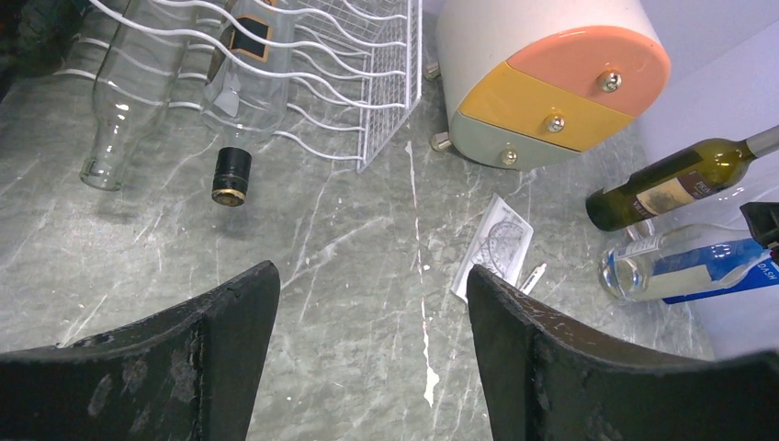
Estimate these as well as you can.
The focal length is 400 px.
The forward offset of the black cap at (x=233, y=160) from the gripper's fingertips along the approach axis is 18 centimetres.
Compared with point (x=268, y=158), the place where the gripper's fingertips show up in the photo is lower.
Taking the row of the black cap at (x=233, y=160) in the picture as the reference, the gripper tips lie below it.
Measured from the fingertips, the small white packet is 42 centimetres away.
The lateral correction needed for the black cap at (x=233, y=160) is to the left.
